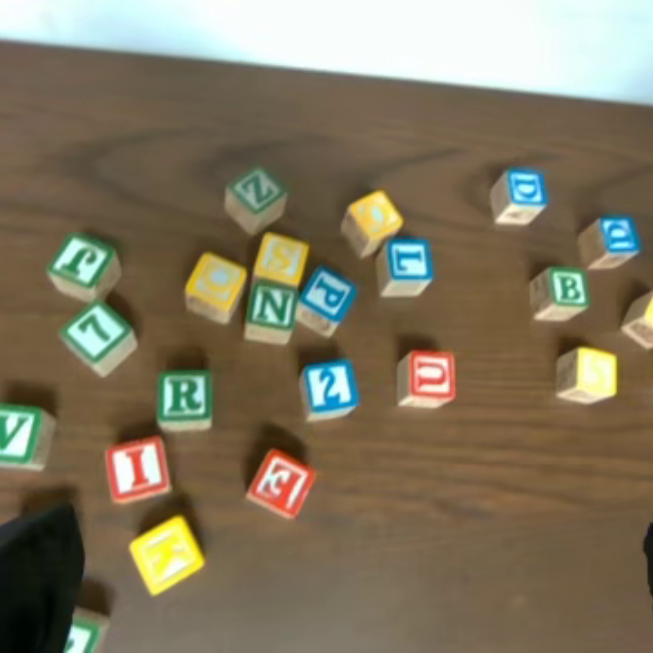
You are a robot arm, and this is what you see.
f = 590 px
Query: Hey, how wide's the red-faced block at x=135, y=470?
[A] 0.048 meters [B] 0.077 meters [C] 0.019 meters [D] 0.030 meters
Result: D
